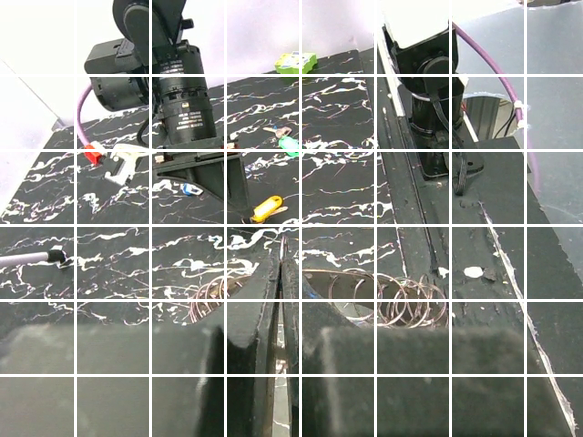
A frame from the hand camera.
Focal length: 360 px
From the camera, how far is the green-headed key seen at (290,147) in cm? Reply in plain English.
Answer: The range from the camera to the green-headed key seen at (290,147) is 55 centimeters.
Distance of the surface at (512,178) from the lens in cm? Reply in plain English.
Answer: The surface at (512,178) has a depth from the camera of 41 centimeters.
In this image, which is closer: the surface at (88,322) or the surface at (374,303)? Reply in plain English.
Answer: Of the two, the surface at (88,322) and the surface at (374,303), the one nearest the camera is the surface at (374,303).
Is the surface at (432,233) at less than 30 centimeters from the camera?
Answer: No
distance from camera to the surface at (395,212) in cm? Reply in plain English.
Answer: Measured from the camera, the surface at (395,212) is 43 centimeters away.
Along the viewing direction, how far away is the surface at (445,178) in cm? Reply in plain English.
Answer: In camera coordinates, the surface at (445,178) has a depth of 44 centimeters.
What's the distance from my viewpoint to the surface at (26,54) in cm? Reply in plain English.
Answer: The surface at (26,54) appears at a camera distance of 72 centimeters.
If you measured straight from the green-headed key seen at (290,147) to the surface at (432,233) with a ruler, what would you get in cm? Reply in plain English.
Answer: The distance of the green-headed key seen at (290,147) from the surface at (432,233) is about 25 centimeters.
